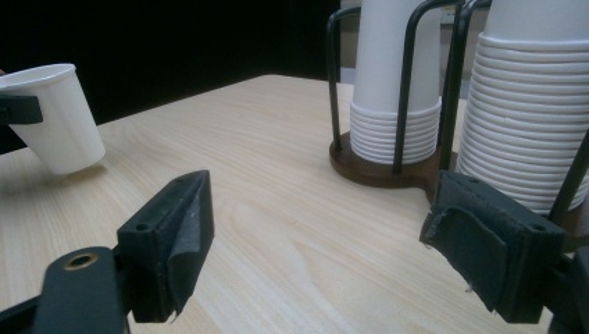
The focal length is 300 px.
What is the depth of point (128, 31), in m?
1.08
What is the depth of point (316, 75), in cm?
157.4
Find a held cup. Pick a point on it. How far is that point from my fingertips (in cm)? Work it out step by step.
Where the fingertips would meet: at (317, 184), depth: about 11.2 cm
Held cup: at (59, 118), depth: about 27.5 cm
Forward = object depth - fingertip depth = 27.5 - 11.2 = 16.3 cm
Right of the fingertips: about -22.5 cm
Down from the fingertips: about -5.1 cm
Straight-line distance = sqrt(forward^2 + right^2 + down^2) = sqrt(16.3^2 + (-22.5)^2 + (-5.1)^2) = 28.2 cm
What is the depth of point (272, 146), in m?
0.34
